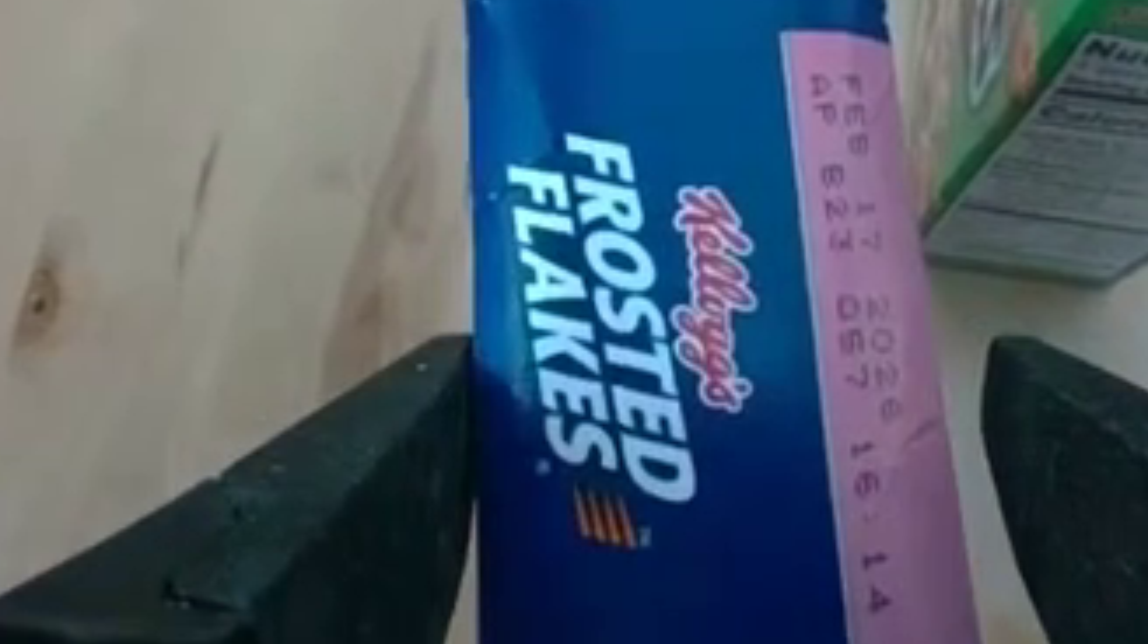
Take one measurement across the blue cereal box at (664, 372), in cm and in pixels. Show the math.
Real size ≈ 4.0 cm
Edges: (476, 384), (937, 357)
Size in pixels = sqrt((937 - 476)^2 + (384 - 357)^2) = 462 px
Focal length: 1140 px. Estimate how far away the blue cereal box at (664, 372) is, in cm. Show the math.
Depth = focal length * real size / size in pixels = 1140 * 4.0 / 462 = 9.9 cm
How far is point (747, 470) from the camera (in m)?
0.09
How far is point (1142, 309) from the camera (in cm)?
21.9
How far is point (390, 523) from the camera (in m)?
0.08
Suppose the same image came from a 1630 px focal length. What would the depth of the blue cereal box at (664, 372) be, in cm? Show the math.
Depth = focal length * real size / size in pixels = 1630 * 4.0 / 462 = 14.1 cm
